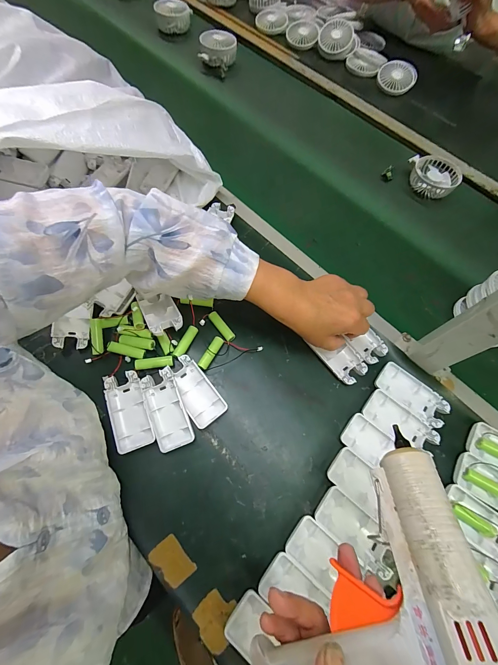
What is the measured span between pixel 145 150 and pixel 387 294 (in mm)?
426

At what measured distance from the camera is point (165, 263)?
0.295 meters

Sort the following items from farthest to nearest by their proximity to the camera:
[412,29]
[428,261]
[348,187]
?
1. [412,29]
2. [348,187]
3. [428,261]

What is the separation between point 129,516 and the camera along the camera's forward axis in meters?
0.315

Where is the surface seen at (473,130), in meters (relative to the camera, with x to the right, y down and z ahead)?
(0.605, -0.544, 0.763)

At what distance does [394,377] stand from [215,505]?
288mm

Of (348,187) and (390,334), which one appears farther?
(348,187)

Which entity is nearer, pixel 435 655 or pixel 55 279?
pixel 435 655

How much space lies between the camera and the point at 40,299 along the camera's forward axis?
22.8 centimetres

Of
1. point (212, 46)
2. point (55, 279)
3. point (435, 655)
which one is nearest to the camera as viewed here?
point (435, 655)

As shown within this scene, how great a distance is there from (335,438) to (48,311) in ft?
1.133

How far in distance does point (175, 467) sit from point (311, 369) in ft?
0.714

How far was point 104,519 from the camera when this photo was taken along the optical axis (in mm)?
262

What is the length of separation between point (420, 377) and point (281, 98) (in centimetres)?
66.2

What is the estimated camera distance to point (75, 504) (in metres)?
0.244

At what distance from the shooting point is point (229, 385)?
1.282 feet

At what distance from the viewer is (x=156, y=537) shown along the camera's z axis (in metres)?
0.317

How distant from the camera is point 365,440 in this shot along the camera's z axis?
1.187 ft

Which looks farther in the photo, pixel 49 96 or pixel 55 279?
pixel 49 96

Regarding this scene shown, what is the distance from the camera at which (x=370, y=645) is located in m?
0.178

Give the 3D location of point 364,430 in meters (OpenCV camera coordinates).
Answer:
(0.150, 0.127, 0.367)

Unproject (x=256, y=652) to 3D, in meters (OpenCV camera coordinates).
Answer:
(0.006, 0.233, 0.206)

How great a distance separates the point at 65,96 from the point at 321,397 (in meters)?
0.487
